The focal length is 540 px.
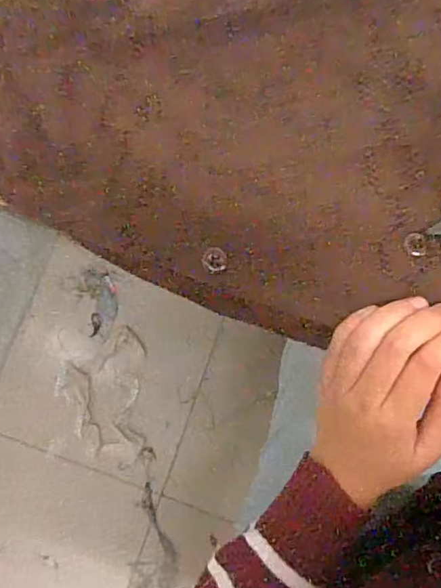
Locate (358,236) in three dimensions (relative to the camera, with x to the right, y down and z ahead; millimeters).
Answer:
(77, -31, 292)

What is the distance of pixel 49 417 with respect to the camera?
106.0 cm

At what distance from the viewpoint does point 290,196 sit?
297 mm

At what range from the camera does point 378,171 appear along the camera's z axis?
29.6 cm

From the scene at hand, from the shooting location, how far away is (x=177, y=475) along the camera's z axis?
101.1 centimetres

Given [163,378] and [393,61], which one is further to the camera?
[163,378]

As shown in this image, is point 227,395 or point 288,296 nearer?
point 288,296

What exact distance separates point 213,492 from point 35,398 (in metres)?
0.389

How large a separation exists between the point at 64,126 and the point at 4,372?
88.8 centimetres

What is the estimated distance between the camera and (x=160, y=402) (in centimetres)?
103.6

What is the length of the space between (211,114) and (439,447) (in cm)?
22.4

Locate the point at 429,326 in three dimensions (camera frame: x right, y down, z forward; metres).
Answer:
(0.105, 0.017, 0.264)

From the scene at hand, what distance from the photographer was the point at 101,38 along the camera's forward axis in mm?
315

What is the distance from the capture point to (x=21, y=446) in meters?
1.056

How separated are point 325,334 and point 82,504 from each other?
0.880 m

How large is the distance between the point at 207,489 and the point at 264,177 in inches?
32.63

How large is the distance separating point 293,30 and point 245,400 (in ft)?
2.653

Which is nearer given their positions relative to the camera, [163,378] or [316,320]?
[316,320]

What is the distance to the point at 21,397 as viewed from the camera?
1.073 m

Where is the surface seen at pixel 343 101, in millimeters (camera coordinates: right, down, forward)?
(70, -107, 300)

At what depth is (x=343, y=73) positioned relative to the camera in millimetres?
300
